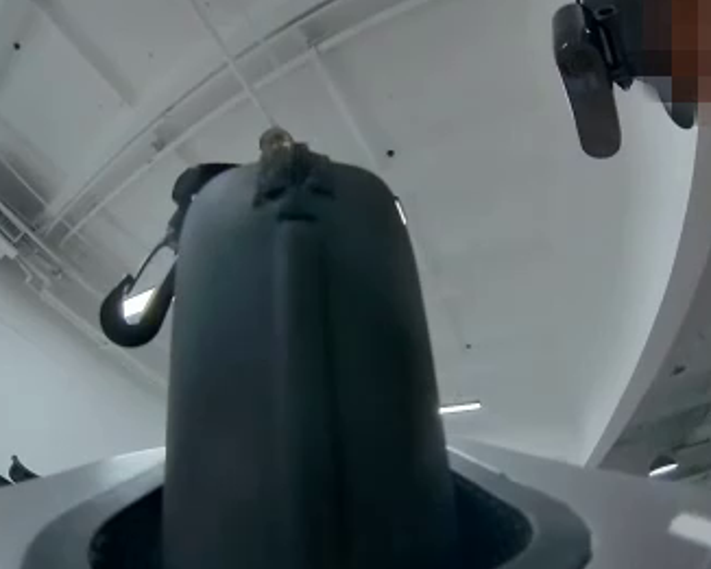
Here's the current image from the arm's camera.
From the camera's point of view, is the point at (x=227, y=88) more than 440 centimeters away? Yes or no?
no

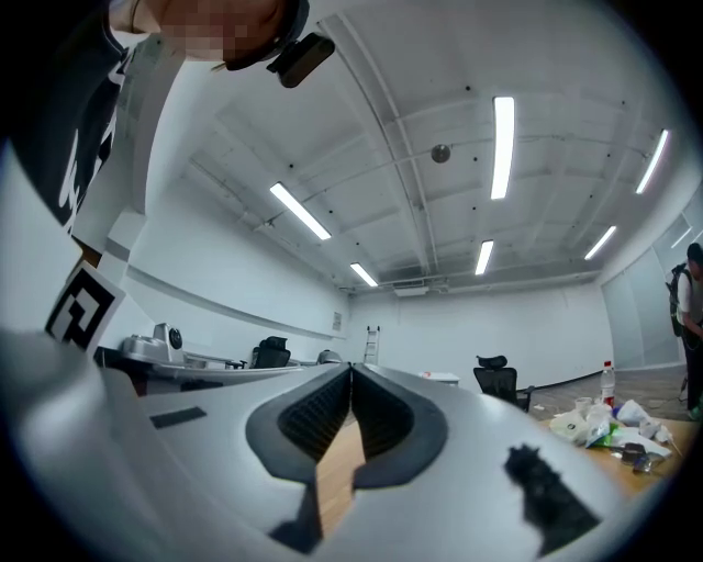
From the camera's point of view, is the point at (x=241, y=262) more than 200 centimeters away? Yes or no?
yes

